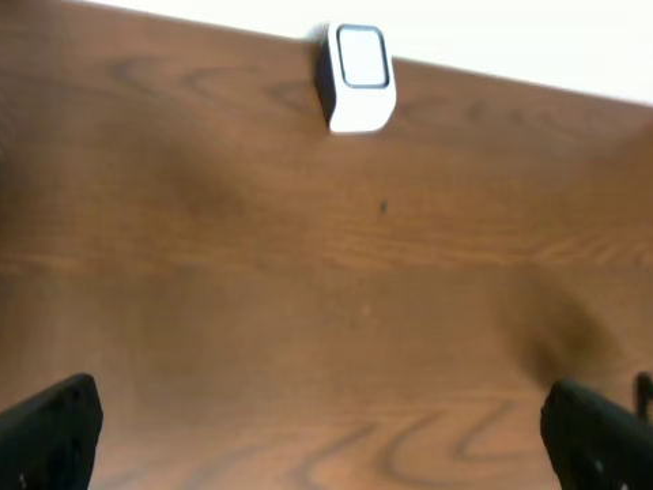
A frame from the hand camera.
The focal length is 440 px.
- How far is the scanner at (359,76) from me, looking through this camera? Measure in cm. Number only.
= 57.3
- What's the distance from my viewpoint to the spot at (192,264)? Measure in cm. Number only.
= 48.0
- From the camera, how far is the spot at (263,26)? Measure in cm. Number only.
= 61.8
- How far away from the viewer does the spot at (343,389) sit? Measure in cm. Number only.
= 48.8
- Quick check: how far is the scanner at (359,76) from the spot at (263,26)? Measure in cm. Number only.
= 16.6
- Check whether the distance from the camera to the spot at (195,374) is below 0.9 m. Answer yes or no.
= Yes
